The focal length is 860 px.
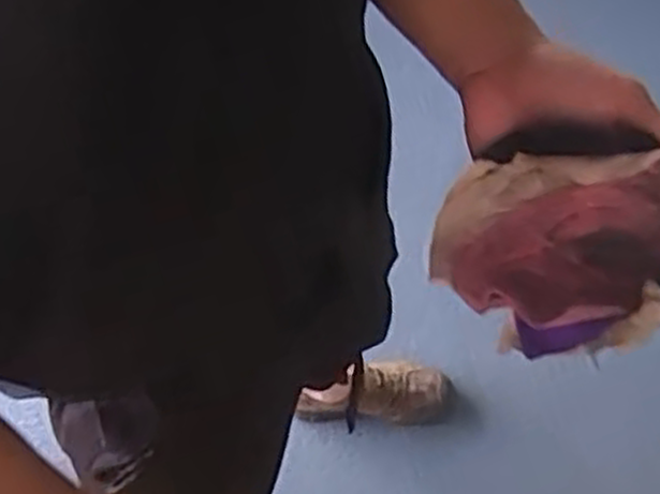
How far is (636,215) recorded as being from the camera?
1.548 ft

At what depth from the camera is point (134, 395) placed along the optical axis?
57.1 centimetres

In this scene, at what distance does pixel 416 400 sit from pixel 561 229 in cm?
96.4

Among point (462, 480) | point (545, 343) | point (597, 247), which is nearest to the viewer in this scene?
point (545, 343)

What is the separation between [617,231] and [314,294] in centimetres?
20.9

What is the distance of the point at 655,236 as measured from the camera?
1.537 feet

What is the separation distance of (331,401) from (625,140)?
973 mm

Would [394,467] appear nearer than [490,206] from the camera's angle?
No

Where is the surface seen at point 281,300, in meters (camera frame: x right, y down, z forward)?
(-0.033, 0.037, 0.586)

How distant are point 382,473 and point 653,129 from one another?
1.05m

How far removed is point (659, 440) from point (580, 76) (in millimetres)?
1124

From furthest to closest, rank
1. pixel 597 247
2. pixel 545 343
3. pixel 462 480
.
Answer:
1. pixel 462 480
2. pixel 597 247
3. pixel 545 343

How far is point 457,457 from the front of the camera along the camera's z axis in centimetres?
141.3

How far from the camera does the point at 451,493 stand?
1385 millimetres

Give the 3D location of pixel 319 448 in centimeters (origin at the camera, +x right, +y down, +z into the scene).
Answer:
(-1.8, 33.6, 142.3)

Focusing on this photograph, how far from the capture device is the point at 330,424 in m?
1.44

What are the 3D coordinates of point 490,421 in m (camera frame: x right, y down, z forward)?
(0.273, 0.297, 1.447)

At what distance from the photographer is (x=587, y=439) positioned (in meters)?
1.45

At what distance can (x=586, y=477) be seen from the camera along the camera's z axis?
1.41m

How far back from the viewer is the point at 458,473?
4.600ft

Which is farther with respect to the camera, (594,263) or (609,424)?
(609,424)

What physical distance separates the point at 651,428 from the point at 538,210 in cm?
109.9
